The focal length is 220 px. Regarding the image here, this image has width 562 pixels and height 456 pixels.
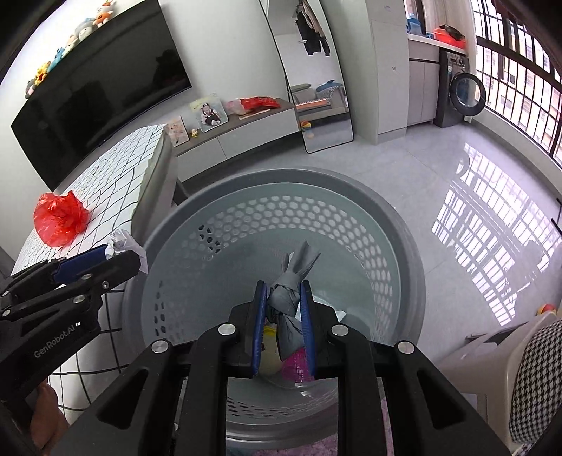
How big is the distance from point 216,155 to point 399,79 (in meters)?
1.379

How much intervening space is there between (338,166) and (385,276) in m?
1.281

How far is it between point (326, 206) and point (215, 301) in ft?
0.688

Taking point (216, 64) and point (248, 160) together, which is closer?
point (216, 64)

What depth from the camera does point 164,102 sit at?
105.0cm

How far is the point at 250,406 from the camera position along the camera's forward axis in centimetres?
15.5

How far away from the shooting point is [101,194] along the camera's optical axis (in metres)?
0.285

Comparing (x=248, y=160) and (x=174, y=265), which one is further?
(x=248, y=160)

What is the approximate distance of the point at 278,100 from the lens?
4.188 feet

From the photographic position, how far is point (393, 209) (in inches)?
6.44

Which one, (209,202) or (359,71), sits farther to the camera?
(359,71)

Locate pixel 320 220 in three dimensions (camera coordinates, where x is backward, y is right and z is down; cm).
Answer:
(-25.6, 4.6, -2.3)

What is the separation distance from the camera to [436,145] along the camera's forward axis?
4.241ft

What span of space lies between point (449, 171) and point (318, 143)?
98.1 cm

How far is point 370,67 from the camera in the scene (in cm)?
96.1

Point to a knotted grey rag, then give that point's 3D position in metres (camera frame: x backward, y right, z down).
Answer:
(290, 291), at (-0.117, 0.004, 0.029)

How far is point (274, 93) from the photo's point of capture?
128.8 centimetres

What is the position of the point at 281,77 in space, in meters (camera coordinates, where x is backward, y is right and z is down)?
(-1.203, -0.003, -1.133)
